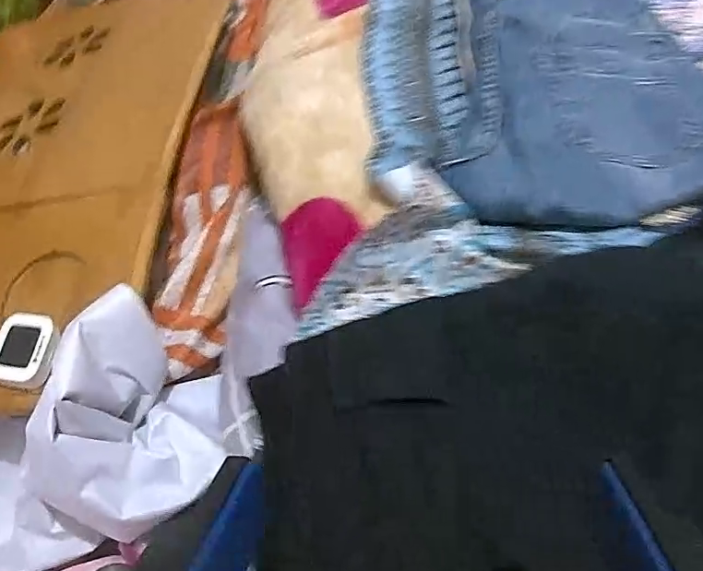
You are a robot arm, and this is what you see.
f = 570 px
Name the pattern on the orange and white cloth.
Stripes
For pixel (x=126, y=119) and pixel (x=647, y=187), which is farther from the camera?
pixel (x=126, y=119)
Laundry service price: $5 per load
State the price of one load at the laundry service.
The laundry service costs $5 per load.
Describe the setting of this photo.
It's a cluttered spot covered with clothes and fabrics, with a wooden board at one side.
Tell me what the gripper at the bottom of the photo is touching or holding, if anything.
Seemingly black fabric
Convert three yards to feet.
9 feet
